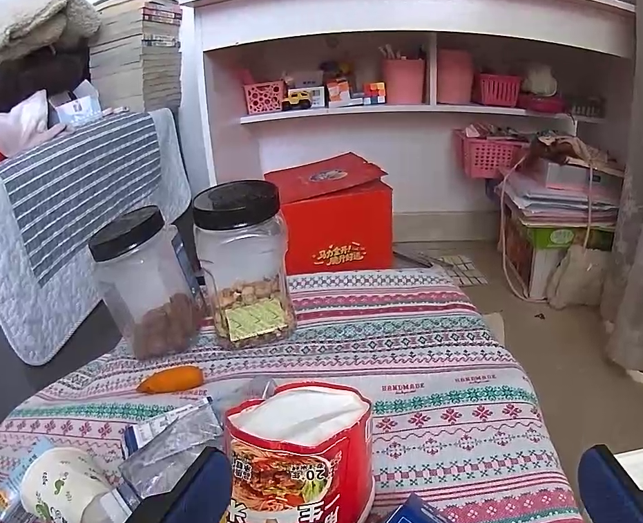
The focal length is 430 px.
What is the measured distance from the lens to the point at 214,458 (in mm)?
99

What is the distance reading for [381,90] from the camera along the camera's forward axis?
1.04 meters

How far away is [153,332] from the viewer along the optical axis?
467mm

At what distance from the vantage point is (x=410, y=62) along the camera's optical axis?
0.98m

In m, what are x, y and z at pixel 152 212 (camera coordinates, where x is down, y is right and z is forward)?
(-0.060, -0.191, 0.454)

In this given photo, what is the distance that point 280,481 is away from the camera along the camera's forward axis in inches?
8.10

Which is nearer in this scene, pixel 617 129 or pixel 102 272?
pixel 102 272

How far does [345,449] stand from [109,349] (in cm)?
73.2

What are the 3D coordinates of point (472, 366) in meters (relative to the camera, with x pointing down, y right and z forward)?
(0.104, 0.151, 0.402)

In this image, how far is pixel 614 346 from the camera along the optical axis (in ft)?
2.26

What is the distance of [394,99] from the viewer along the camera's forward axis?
3.425 ft

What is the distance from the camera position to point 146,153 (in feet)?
3.11

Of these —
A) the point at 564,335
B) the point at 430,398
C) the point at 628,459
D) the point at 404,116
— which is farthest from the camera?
the point at 404,116

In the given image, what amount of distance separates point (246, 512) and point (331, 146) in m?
1.14

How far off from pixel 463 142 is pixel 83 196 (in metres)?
0.92

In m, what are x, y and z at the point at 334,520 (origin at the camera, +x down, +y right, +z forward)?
(0.156, 0.002, 0.226)

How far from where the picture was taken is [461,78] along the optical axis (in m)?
0.98

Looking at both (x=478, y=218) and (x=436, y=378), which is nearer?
(x=436, y=378)

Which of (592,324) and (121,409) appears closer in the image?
(121,409)

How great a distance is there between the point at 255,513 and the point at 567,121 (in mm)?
1313

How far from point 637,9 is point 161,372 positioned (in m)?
0.97

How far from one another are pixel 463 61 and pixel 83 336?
1.05 metres

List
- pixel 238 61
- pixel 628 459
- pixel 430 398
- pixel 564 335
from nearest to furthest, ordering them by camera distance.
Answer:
pixel 628 459
pixel 430 398
pixel 564 335
pixel 238 61
